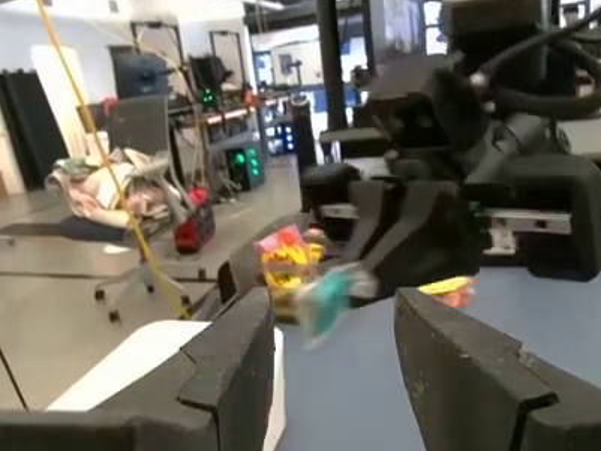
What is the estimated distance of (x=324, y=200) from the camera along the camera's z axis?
1.100 ft

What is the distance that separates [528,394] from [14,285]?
3.705 metres

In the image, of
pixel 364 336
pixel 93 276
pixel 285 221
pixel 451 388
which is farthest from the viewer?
pixel 93 276

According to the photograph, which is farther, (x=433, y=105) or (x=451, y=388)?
(x=433, y=105)

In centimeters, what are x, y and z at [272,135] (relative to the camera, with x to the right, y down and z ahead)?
(-29.9, -92.4, 502.8)

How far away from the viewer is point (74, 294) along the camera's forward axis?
291.4 cm

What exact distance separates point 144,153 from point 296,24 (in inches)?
118.44

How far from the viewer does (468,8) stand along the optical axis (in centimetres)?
28.2

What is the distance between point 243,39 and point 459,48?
16.828 ft

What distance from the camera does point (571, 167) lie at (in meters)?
0.221

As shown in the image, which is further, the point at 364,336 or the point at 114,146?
the point at 114,146

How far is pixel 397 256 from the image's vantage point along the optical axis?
0.255 meters

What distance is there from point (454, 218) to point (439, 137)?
0.051 metres

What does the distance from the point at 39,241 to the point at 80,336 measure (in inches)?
82.67

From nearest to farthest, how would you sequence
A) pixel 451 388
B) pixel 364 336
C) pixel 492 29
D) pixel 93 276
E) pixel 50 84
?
1. pixel 451 388
2. pixel 492 29
3. pixel 364 336
4. pixel 93 276
5. pixel 50 84

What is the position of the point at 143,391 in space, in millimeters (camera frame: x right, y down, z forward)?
(-20, 21, 62)

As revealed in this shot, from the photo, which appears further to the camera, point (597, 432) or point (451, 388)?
point (451, 388)

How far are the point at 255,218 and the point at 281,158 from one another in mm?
1579

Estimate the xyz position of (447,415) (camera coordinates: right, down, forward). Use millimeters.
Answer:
(24, 31, 79)

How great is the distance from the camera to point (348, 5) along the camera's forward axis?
1103mm

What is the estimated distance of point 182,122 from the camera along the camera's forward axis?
395.6 cm

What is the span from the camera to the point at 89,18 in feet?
15.171

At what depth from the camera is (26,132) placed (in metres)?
5.224
